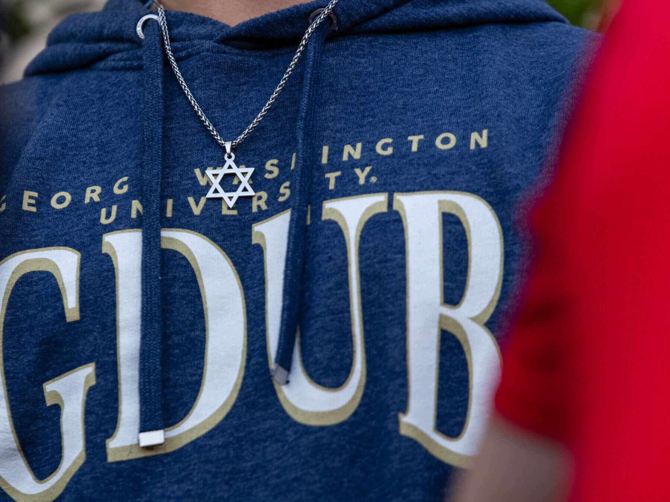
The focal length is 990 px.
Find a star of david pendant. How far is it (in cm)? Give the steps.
Pixel: (230, 171)
Endpoints: (230, 142), (230, 207)
Apparent size = 207 - 142 = 65 px
Physical size ≈ 3.9 cm
Depth = focal length × physical size / apparent size = 990 × 3.9 / 65 = 59.4 cm
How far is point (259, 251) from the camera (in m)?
0.574
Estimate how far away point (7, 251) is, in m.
0.594
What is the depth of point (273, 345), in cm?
54.6
